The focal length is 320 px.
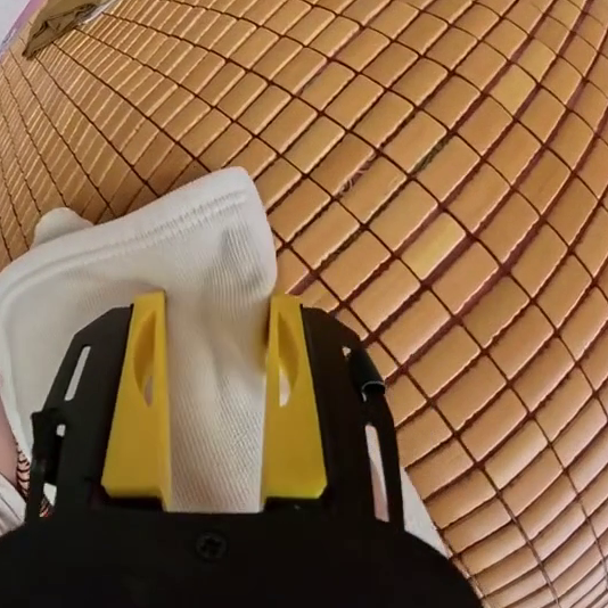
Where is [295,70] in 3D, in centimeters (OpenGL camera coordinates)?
(0.3, 16.6, -19.6)

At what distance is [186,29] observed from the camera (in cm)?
22.1

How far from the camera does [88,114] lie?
0.808ft

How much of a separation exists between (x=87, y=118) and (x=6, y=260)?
0.673ft

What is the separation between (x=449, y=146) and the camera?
0.173 meters

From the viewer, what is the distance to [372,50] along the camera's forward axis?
184 millimetres

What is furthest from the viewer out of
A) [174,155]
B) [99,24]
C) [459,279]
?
[99,24]

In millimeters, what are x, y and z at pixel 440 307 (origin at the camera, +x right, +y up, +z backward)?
(75, -2, -173)

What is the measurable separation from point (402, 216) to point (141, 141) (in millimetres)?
212

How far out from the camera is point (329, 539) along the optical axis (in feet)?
0.159

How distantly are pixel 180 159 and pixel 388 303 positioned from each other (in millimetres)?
178

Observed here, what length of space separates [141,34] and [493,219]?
1.213ft

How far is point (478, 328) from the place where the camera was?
0.548 ft

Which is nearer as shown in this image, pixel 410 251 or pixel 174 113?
pixel 410 251

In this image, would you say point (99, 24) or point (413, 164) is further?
point (99, 24)

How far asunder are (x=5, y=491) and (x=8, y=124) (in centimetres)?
57.0

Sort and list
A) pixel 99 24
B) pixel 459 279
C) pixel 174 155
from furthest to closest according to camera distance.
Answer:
pixel 99 24
pixel 174 155
pixel 459 279

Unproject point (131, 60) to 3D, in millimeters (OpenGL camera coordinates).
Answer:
(-162, 257, -241)

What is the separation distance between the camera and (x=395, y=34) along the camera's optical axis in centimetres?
18.0

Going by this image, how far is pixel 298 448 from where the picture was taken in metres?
0.070

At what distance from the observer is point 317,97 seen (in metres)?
0.192

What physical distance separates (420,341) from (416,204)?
7.5 centimetres
